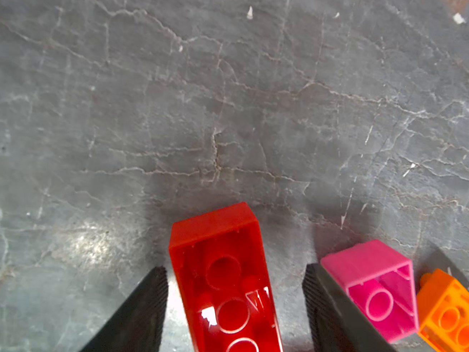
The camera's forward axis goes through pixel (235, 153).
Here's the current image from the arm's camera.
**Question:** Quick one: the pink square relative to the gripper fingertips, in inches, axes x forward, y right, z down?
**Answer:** (0.2, 2.2, -0.1)

